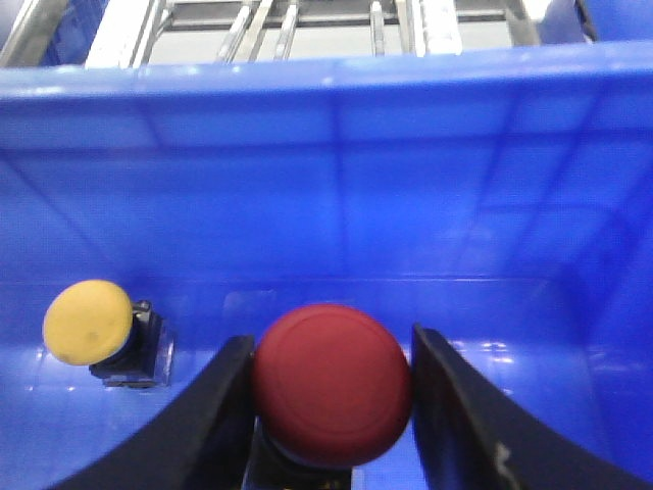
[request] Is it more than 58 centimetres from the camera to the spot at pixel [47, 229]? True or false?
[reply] False.
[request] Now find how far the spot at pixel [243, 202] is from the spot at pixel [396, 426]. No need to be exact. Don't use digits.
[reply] Sixteen centimetres.
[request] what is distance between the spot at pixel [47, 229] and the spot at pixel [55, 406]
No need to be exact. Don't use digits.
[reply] Ten centimetres.
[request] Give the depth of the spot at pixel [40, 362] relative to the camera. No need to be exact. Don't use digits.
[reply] Thirty centimetres.
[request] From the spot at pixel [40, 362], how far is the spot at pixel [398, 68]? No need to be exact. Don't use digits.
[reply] Twenty-six centimetres.
